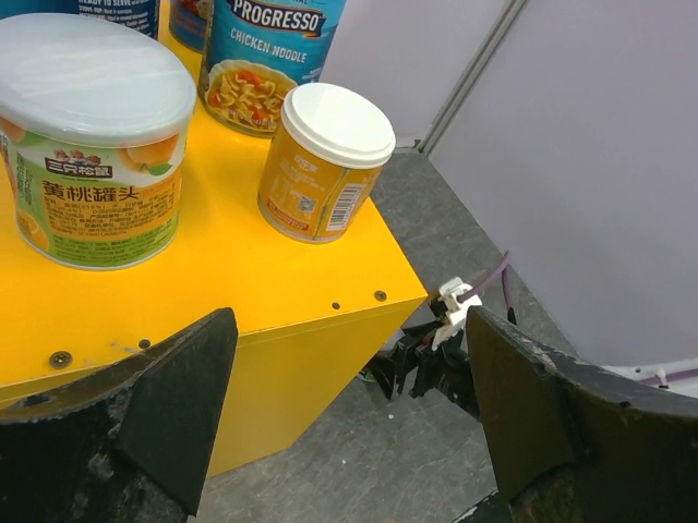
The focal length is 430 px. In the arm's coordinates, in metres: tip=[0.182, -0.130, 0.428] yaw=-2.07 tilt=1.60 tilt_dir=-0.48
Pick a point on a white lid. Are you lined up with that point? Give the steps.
White lid: at (325, 117)
Where the gripper would land if lowered vertically: (291, 398)
Offset right in the picture ≈ -0.014 m, ignoring height (the point only appears right of the landing spot because of the viewpoint)
Offset up in the picture ≈ 0.123 m
Picture right, in the arm's axes = (cos(yaw), sin(yaw)) = (cos(-2.07), sin(-2.07)) = (-0.479, -0.878)
Picture up, in the arm's axes = (-sin(yaw), cos(yaw)) = (0.878, -0.479)
Move = offset right · picture right + offset up · picture up = -0.014 · (-0.479, -0.878) + 0.123 · (0.878, -0.479) = (0.115, -0.047) m
Goal = tip + move = (0.182, -0.130) + (0.115, -0.047) = (0.297, -0.177) m
Length of the move = √(0.115² + (-0.047)²) = 0.124 m
Lined up (within 0.02 m)? 0.124 ≥ 0.02, so no
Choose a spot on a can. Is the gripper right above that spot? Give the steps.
Can: at (333, 144)
Where the gripper would land if lowered vertically: (291, 398)
Offset right in the picture ≈ -0.009 m, ignoring height (the point only appears right of the landing spot because of the viewpoint)
Offset up in the picture ≈ 0.104 m
Picture right, in the arm's axes = (cos(yaw), sin(yaw)) = (cos(-2.07), sin(-2.07)) = (-0.479, -0.878)
Picture up, in the arm's axes = (-sin(yaw), cos(yaw)) = (0.878, -0.479)
Move = offset right · picture right + offset up · picture up = -0.009 · (-0.479, -0.878) + 0.104 · (0.878, -0.479) = (0.096, -0.042) m
Goal = tip + move = (0.182, -0.130) + (0.096, -0.042) = (0.278, -0.172) m
Length of the move = √(0.096² + (-0.042)²) = 0.105 m
Lined up (within 0.02 m)? 0.105 ≥ 0.02, so no
